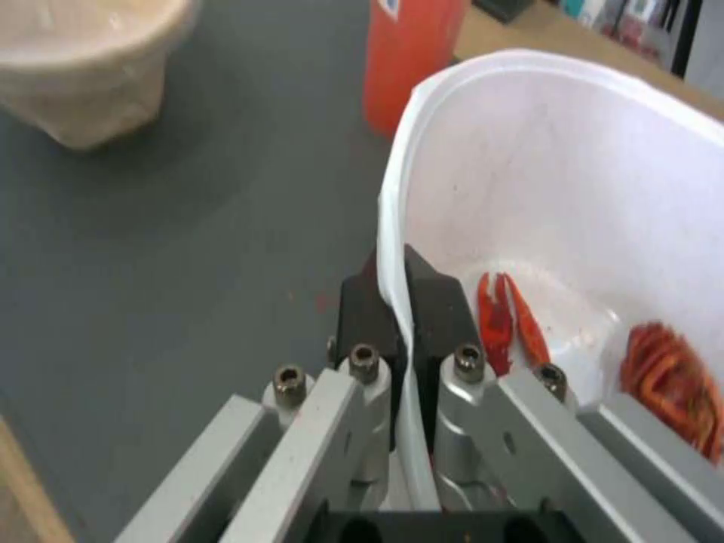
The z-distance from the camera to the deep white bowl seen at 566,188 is one hundred ninety-five millimetres.
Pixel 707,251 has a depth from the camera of one hundred seventy-nine millimetres.
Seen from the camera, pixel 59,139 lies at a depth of two hundred five millimetres.
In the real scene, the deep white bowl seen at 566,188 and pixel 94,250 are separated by two hundred fifty millimetres, point to point.
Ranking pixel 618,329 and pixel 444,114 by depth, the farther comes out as pixel 618,329.
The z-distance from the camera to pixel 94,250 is one hundred eighty-eight millimetres.
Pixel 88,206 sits two hundred millimetres from the camera.
